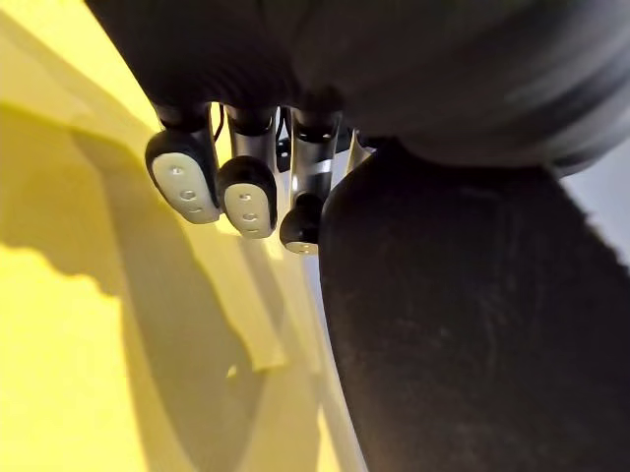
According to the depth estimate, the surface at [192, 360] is 11.9 centimeters from the camera.
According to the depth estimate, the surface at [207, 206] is 11.7 centimeters from the camera.
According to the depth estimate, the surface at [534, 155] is 5.1 centimeters from the camera.
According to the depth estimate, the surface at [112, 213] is 10.9 centimeters from the camera.
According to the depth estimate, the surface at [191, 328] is 12.3 centimeters from the camera.
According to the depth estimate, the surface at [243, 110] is 9.5 centimeters from the camera.
